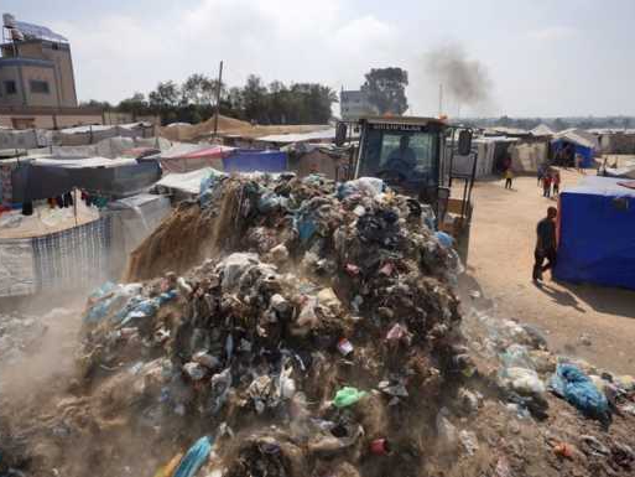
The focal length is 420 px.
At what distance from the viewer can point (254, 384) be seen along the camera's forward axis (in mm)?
3553

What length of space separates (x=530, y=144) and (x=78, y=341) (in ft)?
90.4

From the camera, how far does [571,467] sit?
3429 millimetres

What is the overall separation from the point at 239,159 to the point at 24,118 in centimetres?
2230

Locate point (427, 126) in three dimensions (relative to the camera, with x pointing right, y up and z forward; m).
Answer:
(1.74, 1.76, 6.58)

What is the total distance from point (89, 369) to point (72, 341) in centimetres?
82

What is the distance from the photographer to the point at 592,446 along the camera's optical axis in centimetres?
364

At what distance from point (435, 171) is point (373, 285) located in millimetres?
3141

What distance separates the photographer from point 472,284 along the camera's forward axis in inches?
297

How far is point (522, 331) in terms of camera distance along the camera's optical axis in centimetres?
546

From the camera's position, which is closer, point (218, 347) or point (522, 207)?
point (218, 347)

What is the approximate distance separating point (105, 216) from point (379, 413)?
6240 millimetres

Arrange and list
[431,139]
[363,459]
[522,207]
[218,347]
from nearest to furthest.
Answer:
[363,459] < [218,347] < [431,139] < [522,207]

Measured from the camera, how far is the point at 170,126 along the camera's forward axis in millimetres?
32736

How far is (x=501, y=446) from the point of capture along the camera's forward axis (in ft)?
11.6

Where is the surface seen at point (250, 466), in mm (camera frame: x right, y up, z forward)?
(-491, -1670, 3071)

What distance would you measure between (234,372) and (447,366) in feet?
6.65

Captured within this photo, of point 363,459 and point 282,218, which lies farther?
point 282,218

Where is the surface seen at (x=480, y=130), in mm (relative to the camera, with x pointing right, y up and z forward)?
(11063, 7299, 28279)

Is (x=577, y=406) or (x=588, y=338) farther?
(x=588, y=338)

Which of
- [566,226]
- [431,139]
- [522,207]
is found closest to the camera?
[431,139]

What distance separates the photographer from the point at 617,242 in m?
7.52

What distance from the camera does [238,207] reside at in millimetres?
5544
